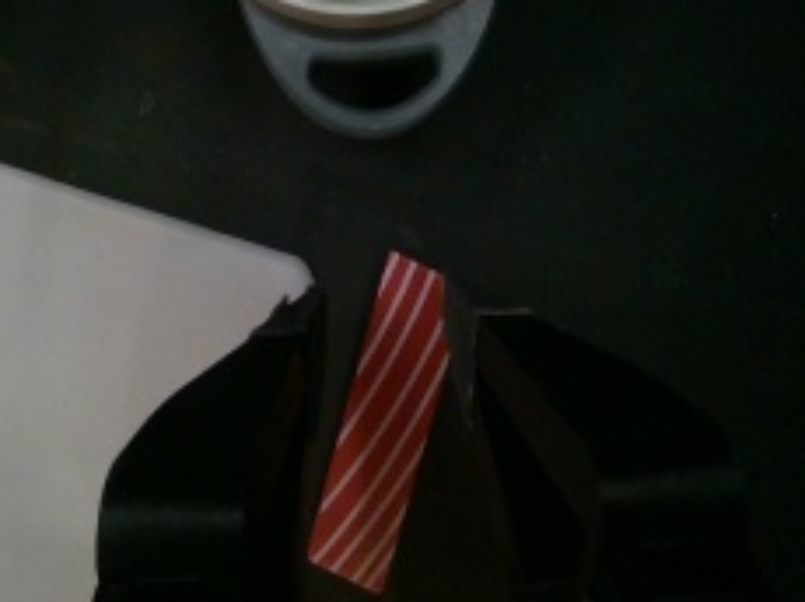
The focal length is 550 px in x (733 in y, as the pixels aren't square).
| line length the red-and-white striped strip seen at (376, 442) to the white bowl seen at (358, 47) | 3 in |
| the white bowl distance from lens | 5 in |
| estimated width of the red-and-white striped strip | 1 in |
| measured depth of the red-and-white striped strip | 6 in |
